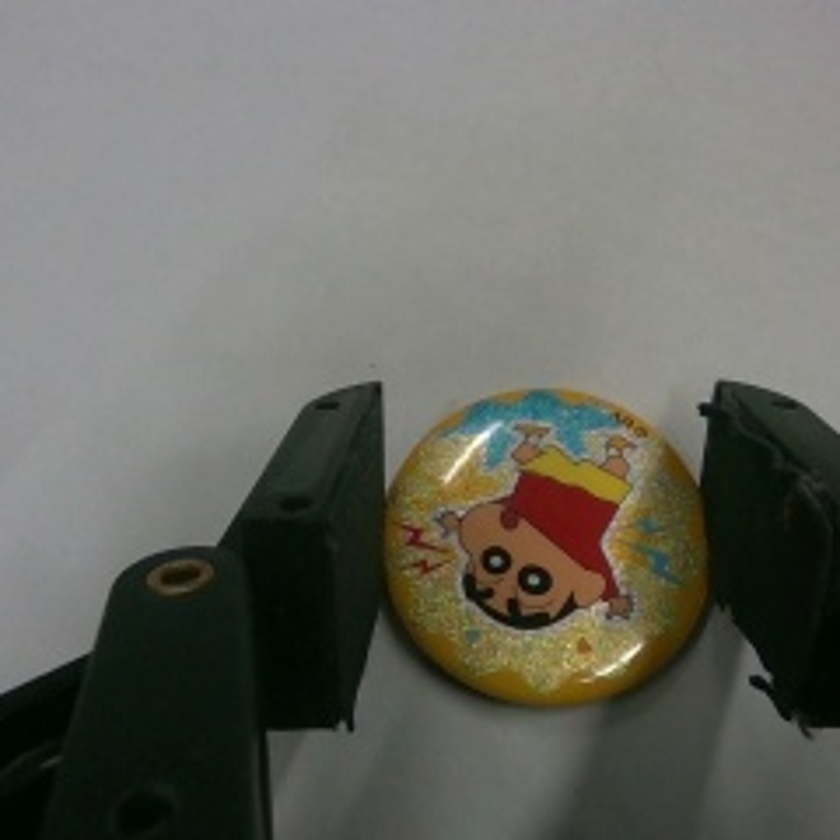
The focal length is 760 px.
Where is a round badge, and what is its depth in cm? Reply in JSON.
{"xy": [544, 558], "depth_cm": 8.8}
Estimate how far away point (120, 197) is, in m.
0.139
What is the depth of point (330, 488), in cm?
7.4
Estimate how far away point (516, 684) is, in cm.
8.5
